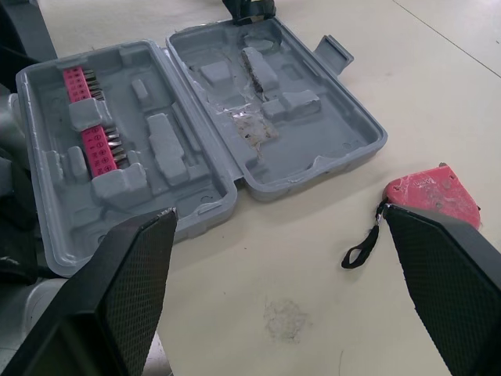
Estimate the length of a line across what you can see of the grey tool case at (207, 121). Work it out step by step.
Actual size ≈ 24.5 cm
Endpoints: (32, 176), (338, 80)
Size in pixels = √((338 − 32)² + (176 − 80)²) = 321 px
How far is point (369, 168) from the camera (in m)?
0.246
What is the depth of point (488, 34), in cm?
35.7
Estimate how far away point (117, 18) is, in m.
0.344
